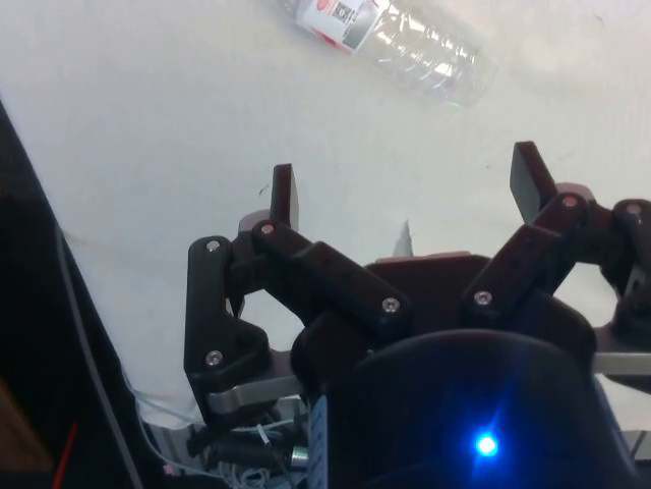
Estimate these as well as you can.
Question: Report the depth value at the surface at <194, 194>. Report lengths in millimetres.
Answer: 636 mm

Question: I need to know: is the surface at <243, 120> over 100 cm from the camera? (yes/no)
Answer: no

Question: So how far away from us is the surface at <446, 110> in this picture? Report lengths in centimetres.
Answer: 57.2 cm

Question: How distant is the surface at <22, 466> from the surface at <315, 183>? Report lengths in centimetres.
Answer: 82.3 cm

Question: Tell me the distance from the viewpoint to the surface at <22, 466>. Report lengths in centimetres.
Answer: 108.9 cm

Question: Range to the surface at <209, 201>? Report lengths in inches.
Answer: 25.3 in

